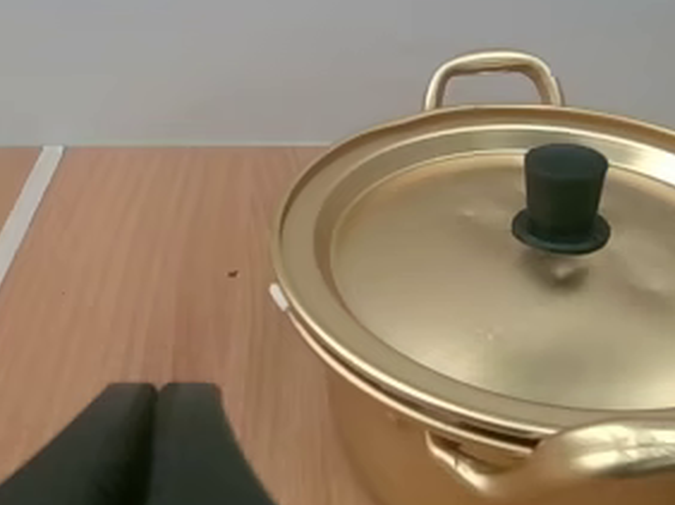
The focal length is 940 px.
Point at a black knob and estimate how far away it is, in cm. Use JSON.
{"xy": [561, 221], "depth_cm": 26.5}
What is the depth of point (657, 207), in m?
0.294
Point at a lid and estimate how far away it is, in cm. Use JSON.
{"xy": [534, 274], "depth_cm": 25.8}
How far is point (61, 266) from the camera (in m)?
0.405
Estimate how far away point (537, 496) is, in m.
0.220
